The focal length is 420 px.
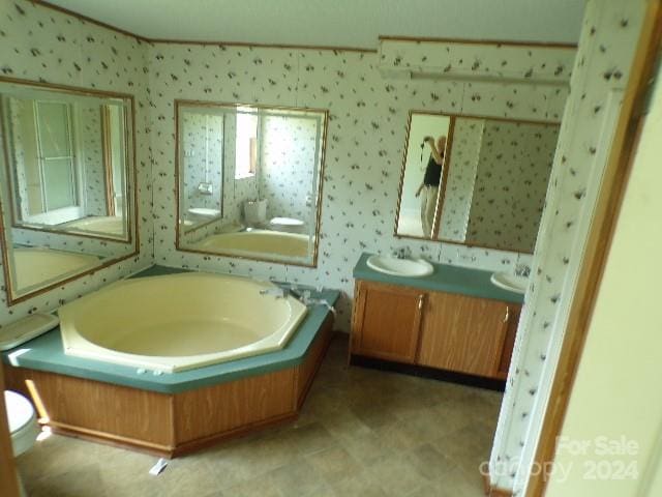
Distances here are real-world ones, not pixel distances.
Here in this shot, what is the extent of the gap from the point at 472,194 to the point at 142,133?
261 centimetres

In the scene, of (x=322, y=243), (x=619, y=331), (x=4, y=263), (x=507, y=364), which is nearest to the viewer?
(x=619, y=331)

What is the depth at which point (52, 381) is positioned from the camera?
219 cm

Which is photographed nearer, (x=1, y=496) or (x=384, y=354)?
(x=1, y=496)

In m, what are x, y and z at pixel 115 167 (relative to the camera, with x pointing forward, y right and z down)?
(3.12, -1.62, -0.61)

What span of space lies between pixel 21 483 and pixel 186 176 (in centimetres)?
233

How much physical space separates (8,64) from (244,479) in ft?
8.11

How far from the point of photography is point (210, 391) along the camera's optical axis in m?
2.20

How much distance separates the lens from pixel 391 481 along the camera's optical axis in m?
2.13

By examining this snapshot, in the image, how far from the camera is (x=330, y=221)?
3.30m

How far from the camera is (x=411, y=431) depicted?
2.51 metres

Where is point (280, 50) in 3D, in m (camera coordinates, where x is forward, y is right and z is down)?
(3.04, -0.37, -1.45)

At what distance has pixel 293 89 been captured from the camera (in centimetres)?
310

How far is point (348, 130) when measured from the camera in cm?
310

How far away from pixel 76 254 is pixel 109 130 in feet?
3.00

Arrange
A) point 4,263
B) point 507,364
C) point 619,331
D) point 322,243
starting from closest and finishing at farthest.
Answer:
point 619,331
point 4,263
point 507,364
point 322,243

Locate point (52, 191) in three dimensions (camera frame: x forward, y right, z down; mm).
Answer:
(2623, -1759, -362)

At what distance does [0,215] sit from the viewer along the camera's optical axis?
2.23 metres

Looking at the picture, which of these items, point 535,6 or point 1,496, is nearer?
point 1,496

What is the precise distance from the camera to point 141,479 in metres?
2.03

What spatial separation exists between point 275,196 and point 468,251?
157cm

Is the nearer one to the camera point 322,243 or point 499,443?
point 499,443

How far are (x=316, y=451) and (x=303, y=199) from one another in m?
1.84
